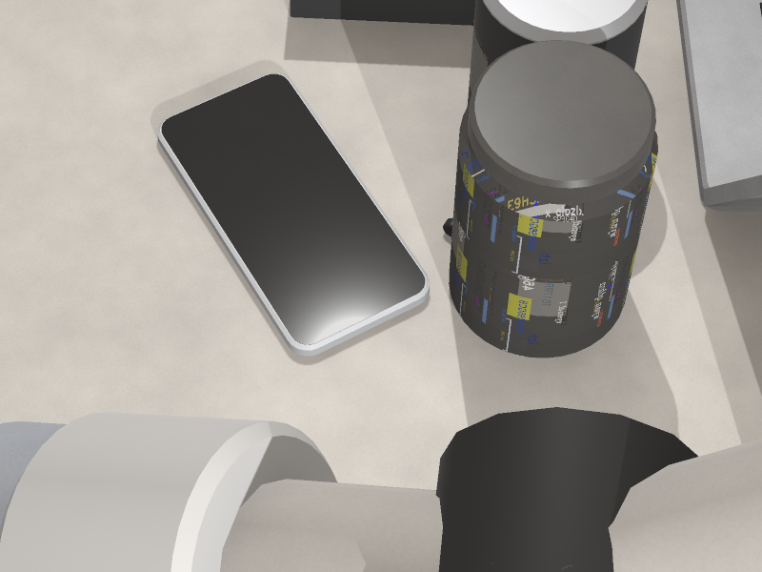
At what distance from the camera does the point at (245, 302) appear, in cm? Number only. 84.4
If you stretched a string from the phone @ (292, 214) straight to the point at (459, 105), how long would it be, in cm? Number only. 10.5
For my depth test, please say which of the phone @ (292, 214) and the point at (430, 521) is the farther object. phone @ (292, 214)
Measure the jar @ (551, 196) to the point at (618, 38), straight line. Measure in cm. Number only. 10.4
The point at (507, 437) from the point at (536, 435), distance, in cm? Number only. 0.6
